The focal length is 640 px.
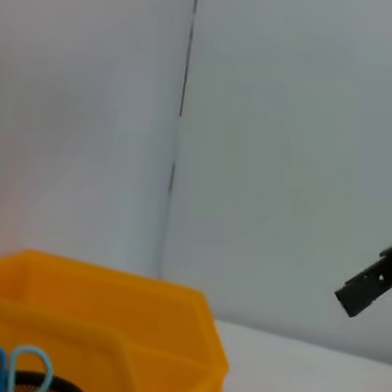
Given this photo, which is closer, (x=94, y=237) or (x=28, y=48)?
(x=28, y=48)

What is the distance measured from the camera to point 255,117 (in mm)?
848

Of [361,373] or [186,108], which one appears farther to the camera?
[186,108]

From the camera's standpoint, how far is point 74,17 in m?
0.64

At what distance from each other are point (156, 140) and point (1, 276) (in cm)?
32.2

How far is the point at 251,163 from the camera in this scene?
0.85 metres

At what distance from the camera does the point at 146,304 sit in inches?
22.19

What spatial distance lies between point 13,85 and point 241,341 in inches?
16.34

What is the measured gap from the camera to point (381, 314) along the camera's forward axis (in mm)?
802

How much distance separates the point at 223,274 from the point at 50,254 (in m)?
0.33

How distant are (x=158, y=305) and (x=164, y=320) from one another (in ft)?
0.04

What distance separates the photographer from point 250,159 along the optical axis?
0.85m

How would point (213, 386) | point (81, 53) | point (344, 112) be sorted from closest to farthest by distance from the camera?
point (213, 386) → point (81, 53) → point (344, 112)

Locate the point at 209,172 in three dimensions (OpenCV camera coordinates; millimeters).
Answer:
(18, -33, 880)

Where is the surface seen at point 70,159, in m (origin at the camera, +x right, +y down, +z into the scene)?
(-0.130, -0.038, 0.671)

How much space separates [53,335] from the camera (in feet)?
1.48

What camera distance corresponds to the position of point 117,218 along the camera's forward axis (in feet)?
2.57
